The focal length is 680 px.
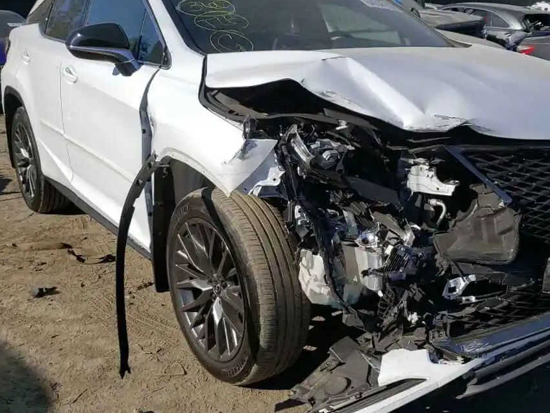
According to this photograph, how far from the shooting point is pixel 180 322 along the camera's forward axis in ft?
10.2

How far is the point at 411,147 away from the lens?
2353 millimetres

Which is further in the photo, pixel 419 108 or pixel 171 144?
pixel 171 144

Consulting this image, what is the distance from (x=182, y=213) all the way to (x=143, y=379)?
76 cm

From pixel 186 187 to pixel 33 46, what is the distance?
229 centimetres

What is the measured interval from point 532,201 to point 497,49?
1704 mm

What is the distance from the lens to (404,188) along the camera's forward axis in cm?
237

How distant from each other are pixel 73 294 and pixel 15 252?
84 centimetres

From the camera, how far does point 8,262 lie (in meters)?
4.41

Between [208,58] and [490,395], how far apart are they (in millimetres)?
1880

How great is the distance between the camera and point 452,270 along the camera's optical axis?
2281 millimetres

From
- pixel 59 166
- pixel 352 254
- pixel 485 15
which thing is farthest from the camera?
pixel 485 15

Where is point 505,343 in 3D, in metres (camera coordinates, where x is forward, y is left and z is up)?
(2.26, -0.78, -0.46)

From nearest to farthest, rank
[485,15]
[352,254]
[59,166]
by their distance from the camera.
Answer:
1. [352,254]
2. [59,166]
3. [485,15]

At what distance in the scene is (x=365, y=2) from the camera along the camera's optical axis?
13.0ft

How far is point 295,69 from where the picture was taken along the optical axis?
8.45ft

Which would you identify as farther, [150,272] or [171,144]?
[150,272]

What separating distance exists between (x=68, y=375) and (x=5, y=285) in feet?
3.83

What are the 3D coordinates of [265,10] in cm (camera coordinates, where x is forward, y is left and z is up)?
(351, 5, 101)

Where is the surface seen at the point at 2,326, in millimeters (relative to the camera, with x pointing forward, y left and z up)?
(3591, 1365, -603)

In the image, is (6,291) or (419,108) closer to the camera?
(419,108)

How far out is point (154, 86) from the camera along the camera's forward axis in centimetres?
310

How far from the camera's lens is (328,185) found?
2.39 m
